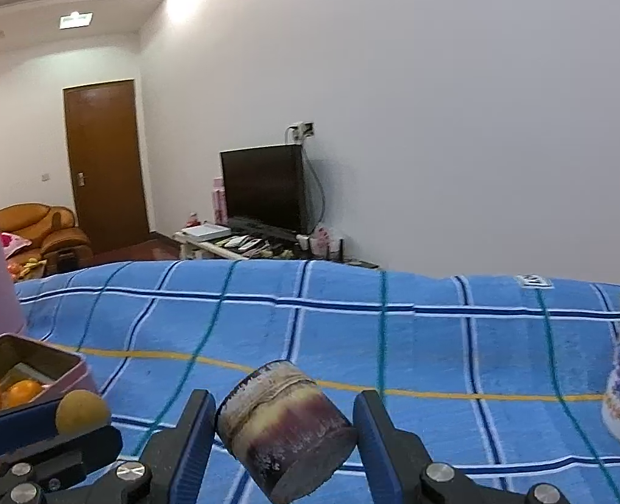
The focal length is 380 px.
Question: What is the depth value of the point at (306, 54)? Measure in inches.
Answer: Approximately 66.7 in.

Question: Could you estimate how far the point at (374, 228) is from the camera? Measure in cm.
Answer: Approximately 160.8 cm.

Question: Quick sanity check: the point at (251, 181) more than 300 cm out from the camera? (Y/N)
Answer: N.

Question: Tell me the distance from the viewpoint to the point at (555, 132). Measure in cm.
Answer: Approximately 92.7 cm.

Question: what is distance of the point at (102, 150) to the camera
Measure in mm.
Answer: Approximately 3752 mm.

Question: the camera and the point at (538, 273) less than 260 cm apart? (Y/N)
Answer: Y.

